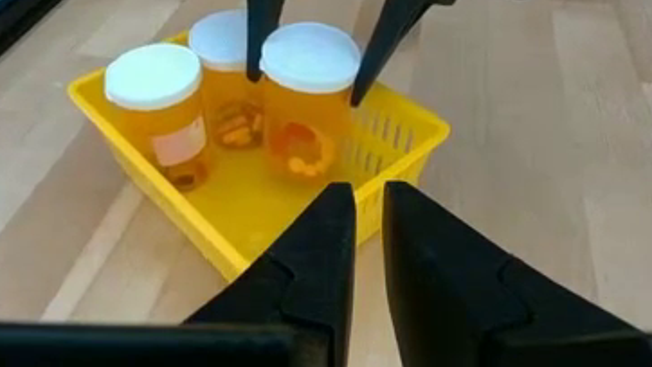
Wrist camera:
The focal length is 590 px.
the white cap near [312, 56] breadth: 1.7 inches
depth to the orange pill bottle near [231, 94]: 11.8 inches
